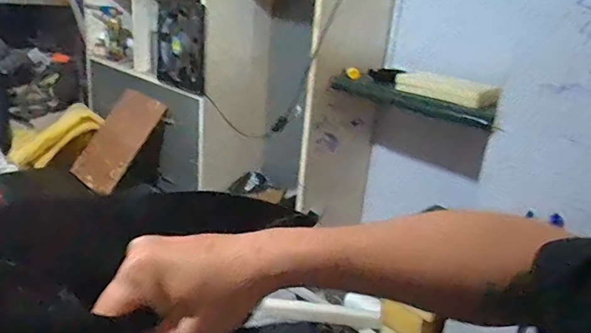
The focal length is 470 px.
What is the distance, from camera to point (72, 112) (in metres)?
2.08

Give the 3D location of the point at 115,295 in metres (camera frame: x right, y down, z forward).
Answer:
(-0.114, 0.082, 0.300)

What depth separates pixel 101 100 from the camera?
227.8 cm

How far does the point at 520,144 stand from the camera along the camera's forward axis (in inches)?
42.22

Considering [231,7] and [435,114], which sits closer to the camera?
[435,114]

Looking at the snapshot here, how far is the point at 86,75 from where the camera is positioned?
7.356 feet

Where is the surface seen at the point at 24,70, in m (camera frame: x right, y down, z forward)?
(-1.282, -0.455, 2.234)

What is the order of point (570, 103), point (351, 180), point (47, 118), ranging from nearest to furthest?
point (570, 103)
point (351, 180)
point (47, 118)

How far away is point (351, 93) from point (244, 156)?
63.1 cm

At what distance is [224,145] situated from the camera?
172.3cm

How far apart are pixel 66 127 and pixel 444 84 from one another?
1.62m

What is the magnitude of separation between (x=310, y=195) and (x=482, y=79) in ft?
1.92

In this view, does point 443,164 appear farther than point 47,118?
No

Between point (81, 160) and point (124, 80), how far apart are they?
1.166 ft

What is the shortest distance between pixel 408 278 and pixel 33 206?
1744 millimetres

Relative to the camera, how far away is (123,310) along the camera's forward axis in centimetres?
29.9

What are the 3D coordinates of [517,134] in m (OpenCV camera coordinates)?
(0.496, -0.072, 1.058)

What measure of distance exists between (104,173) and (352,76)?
40.13 inches

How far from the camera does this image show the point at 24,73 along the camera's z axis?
2.23 m

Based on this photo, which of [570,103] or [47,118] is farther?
[47,118]

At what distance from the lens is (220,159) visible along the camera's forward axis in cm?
175.3

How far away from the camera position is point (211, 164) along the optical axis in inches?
69.17

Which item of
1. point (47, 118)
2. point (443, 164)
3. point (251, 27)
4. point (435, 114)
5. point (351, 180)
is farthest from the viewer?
point (47, 118)
